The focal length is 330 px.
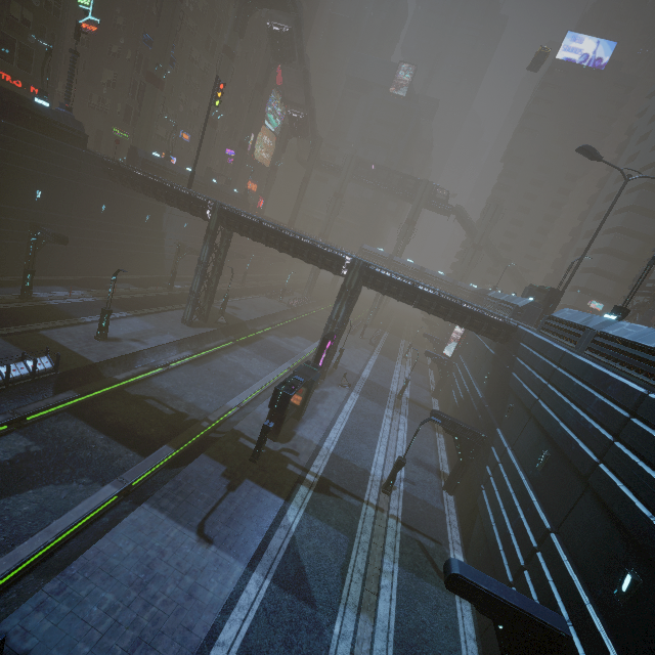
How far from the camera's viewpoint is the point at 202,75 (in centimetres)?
5062

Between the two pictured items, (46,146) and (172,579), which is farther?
(46,146)

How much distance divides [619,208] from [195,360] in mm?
60400

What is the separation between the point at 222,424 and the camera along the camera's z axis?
21906 mm

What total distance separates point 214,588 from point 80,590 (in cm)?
412

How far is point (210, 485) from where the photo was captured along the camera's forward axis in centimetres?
1570

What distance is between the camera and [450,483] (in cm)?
2219

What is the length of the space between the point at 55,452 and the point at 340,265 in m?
21.0

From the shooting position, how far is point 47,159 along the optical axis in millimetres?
26844

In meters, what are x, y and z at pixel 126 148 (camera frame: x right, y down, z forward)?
(-27.29, -24.23, 44.44)

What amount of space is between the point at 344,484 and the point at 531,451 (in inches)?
395

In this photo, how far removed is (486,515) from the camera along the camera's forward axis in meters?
16.8

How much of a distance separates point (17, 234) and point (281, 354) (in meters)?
25.2

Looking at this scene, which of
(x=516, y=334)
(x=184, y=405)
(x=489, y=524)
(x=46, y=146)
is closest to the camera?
(x=489, y=524)

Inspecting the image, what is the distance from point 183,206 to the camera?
29812 millimetres

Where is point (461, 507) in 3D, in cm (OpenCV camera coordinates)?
(842, 1132, 2064)

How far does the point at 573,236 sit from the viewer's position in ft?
196

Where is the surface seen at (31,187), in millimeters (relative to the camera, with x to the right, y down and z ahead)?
(-24257, -11437, 26812)

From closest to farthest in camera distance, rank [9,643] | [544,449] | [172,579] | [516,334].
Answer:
[9,643]
[172,579]
[544,449]
[516,334]

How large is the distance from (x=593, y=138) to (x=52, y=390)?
322 ft

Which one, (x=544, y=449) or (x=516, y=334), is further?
(x=516, y=334)

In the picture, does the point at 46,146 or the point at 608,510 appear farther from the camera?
the point at 46,146

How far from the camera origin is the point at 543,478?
14.1 meters
